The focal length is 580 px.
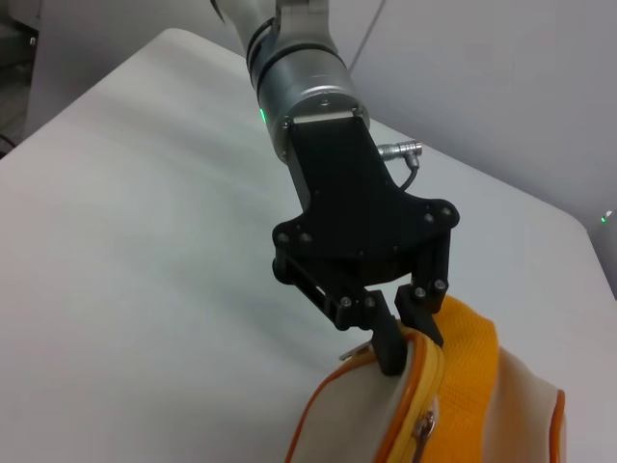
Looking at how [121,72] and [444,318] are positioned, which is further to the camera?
[121,72]

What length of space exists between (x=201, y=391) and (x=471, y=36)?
596 mm

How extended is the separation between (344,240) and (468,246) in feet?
1.276

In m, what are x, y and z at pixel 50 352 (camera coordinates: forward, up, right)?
(0.330, -0.067, -0.148)

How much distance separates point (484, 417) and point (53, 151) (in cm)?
37.2

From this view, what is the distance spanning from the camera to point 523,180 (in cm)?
84.4

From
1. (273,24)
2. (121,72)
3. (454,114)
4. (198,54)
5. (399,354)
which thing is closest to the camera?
(399,354)

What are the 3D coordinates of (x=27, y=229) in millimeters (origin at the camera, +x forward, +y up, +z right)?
(388, 3, -189)

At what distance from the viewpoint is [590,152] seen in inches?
31.59

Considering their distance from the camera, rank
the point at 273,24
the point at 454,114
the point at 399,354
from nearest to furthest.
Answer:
the point at 399,354, the point at 273,24, the point at 454,114

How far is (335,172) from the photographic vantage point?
0.293m

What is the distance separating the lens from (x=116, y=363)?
342 mm

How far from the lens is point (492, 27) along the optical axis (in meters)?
0.745

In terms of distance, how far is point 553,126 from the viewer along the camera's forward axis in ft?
2.606

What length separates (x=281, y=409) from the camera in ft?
1.203

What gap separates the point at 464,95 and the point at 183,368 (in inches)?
23.10

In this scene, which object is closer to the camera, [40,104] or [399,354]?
[399,354]

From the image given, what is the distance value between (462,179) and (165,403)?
52.0 centimetres

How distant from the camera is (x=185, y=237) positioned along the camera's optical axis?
0.446 m

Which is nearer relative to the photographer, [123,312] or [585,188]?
[123,312]

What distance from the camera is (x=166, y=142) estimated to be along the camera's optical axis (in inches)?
20.88

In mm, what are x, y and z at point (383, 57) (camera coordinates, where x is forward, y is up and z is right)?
(792, 237, 92)

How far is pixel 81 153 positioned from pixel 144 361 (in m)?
0.200
